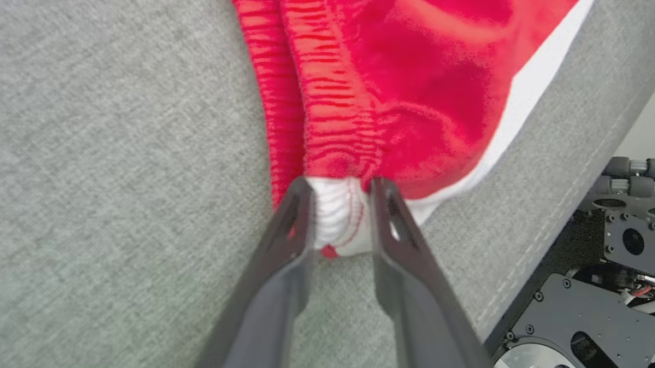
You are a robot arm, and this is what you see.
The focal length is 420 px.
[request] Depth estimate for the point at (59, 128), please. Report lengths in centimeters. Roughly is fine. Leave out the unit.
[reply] 10
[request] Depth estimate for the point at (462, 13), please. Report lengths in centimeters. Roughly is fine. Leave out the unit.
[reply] 11
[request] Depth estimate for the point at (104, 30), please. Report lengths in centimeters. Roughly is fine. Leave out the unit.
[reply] 10
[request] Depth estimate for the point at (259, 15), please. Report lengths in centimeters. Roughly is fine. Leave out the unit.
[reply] 11
